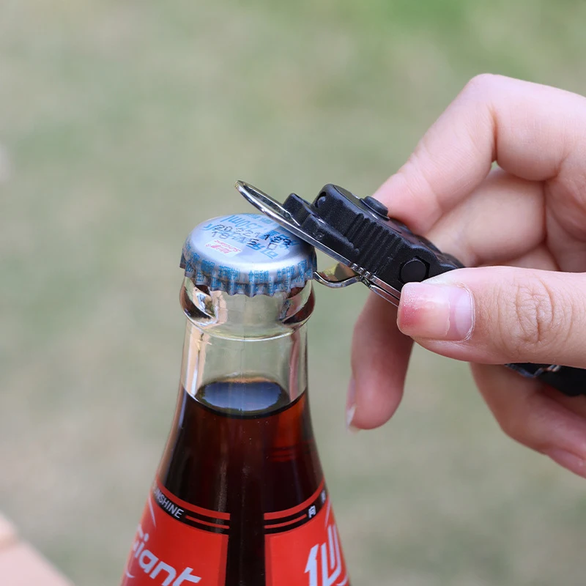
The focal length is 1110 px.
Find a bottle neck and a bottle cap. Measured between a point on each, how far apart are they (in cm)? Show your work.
Bottle neck: at (245, 347), depth ≈ 26.8 cm
Bottle cap: at (247, 256), depth ≈ 24.8 cm
Gap across the image ≈ 2.1 cm
Depth gap = 26.8 - 24.8 = 2.0 cm
Straight-line distance = √(gap across the image² + depth gap²) = √(2.1² + 2.0²) = 2.9 cm
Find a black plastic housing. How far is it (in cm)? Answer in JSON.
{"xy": [369, 236], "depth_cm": 26.0}
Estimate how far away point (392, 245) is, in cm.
26.3
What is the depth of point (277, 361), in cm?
27.1
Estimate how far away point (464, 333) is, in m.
0.277
